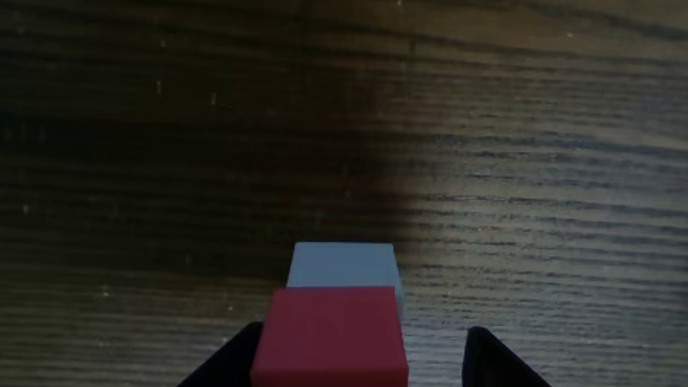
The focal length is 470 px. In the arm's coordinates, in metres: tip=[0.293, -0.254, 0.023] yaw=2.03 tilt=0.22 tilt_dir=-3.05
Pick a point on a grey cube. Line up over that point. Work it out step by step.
Grey cube: at (341, 267)
Spot straight below the gripper: (356, 278)
Error right in the image ≈ -0.004 m
Error up in the image ≈ 0.012 m
Image right, in the arm's axes = (cos(yaw), sin(yaw)) = (cos(2.03), sin(2.03)) = (-0.443, 0.896)
Image up, in the arm's axes = (-sin(yaw), cos(yaw)) = (-0.896, -0.443)
Move = error right · image right + error up · image up = -0.004 · (-0.443, 0.896) + 0.012 · (-0.896, -0.443) = (-0.009, -0.009) m
Target = tip + move = (0.293, -0.254) + (-0.009, -0.009) = (0.284, -0.263) m
Distance to move = √((-0.009)² + (-0.009)²) = 0.013 m
Already lined up (within 0.02 m)? 0.013 < 0.02, so yes
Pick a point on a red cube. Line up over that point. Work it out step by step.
Red cube: at (328, 363)
Spot straight below the gripper: (356, 278)
Error right in the image ≈ -0.006 m
Error up in the image ≈ 0.014 m (as if seen from straight overhead; perspective puts the point's pixel below the landing spot)
Image right, in the arm's axes = (cos(yaw), sin(yaw)) = (cos(2.03), sin(2.03)) = (-0.443, 0.896)
Image up, in the arm's axes = (-sin(yaw), cos(yaw)) = (-0.896, -0.443)
Move = error right · image right + error up · image up = -0.006 · (-0.443, 0.896) + 0.014 · (-0.896, -0.443) = (-0.010, -0.012) m
Target = tip + move = (0.293, -0.254) + (-0.010, -0.012) = (0.283, -0.266) m
Distance to move = √((-0.010)² + (-0.012)²) = 0.016 m
Already lined up (within 0.02 m)? 0.016 < 0.02, so yes
